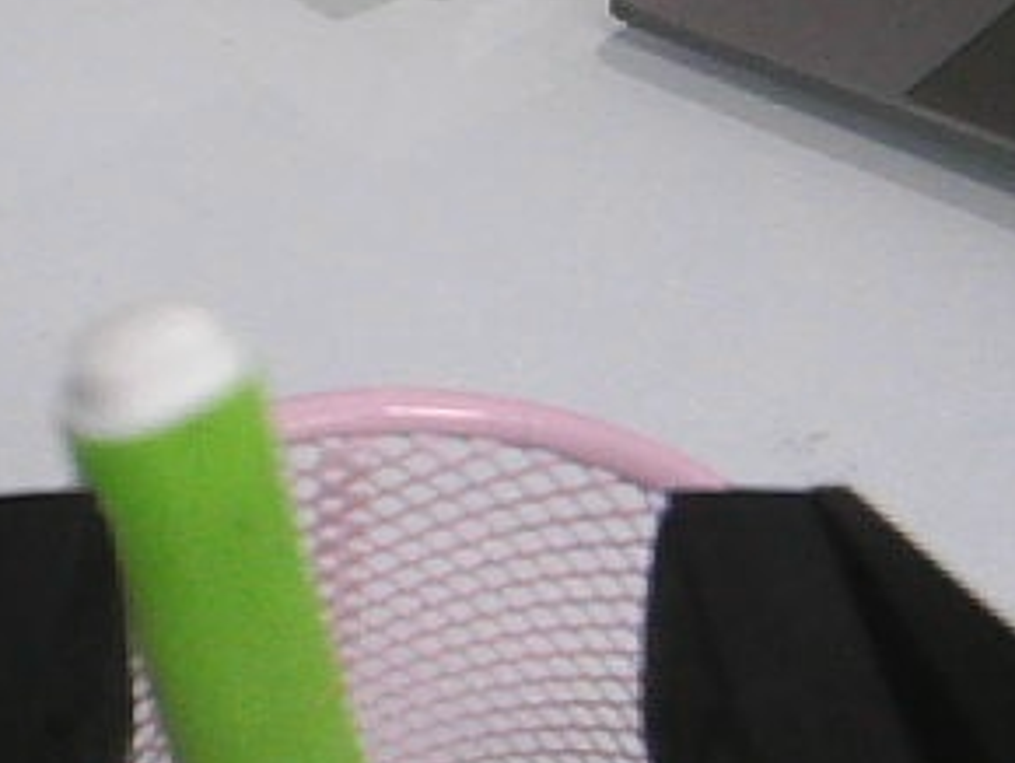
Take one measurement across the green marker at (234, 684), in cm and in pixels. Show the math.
True span ≈ 1.2 cm
Endpoints: (162, 708), (332, 652)
Span in the image = √((332 - 162)² + (708 - 652)²) = 179 px
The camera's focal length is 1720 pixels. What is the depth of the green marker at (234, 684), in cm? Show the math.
Depth = focal length × true span / span in the image = 1720 × 1.2 / 179 = 11.5 cm
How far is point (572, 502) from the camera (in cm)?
17.3
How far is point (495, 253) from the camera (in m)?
0.37
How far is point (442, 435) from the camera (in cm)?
17.4
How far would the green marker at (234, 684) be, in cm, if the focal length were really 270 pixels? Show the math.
Depth = focal length × true span / span in the image = 270 × 1.2 / 179 = 1.8 cm
